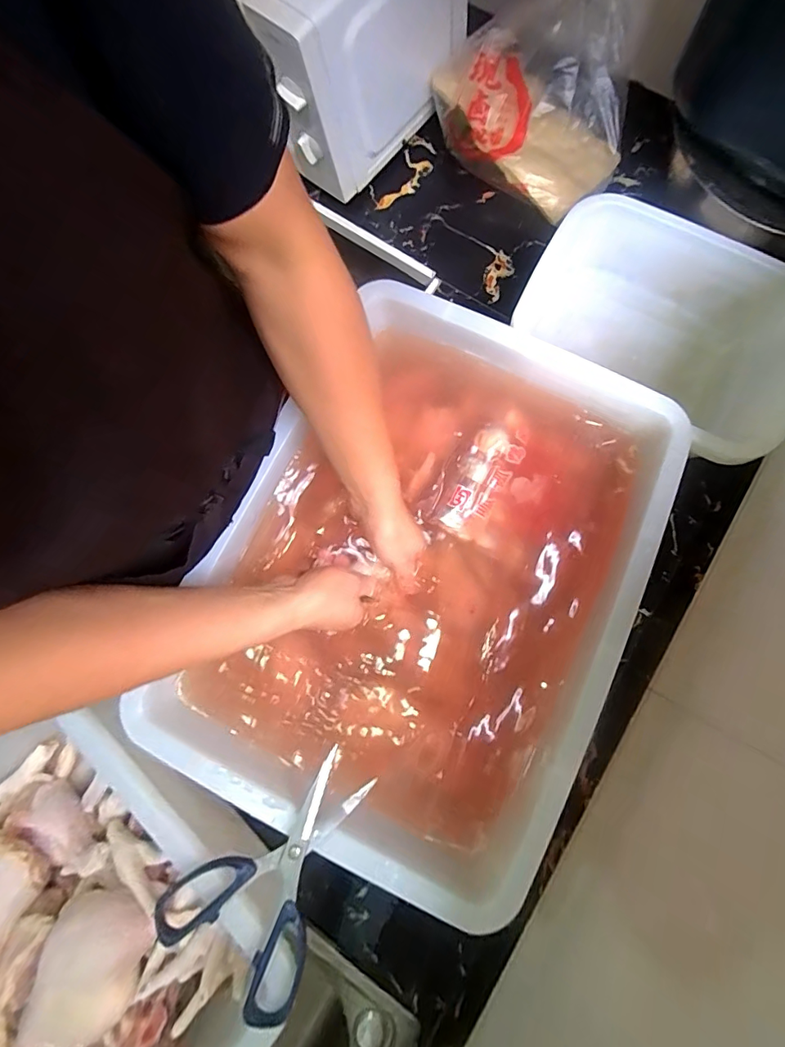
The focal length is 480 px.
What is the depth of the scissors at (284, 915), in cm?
39.4
